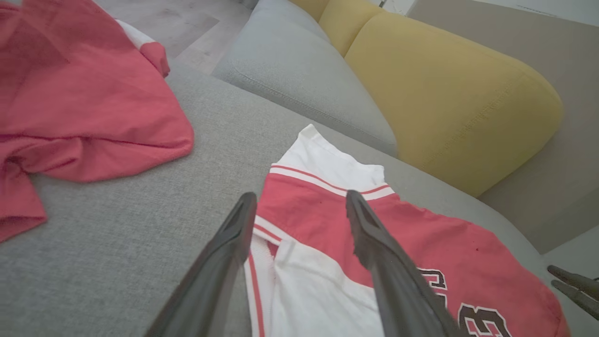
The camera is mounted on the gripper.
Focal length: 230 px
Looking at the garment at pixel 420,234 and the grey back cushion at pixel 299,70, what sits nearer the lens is the garment.
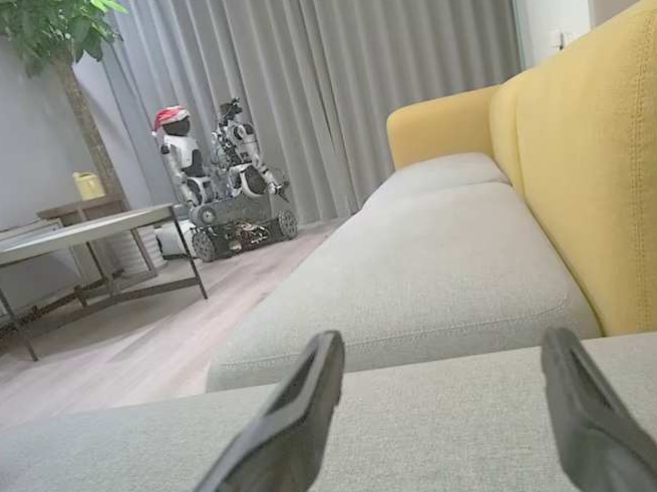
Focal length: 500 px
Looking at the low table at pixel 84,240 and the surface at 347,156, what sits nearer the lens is the low table at pixel 84,240.
